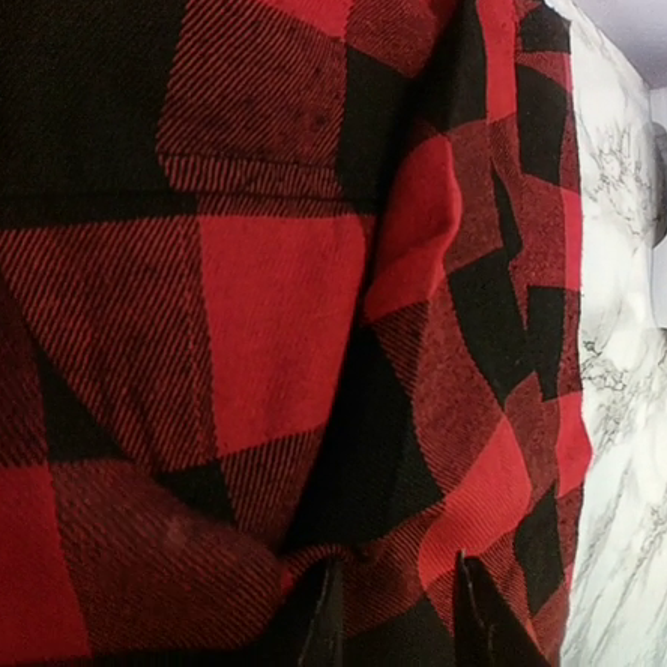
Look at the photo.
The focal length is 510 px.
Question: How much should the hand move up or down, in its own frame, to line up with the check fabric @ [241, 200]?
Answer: Up: 7.2 centimeters

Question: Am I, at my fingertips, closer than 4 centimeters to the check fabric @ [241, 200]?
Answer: No

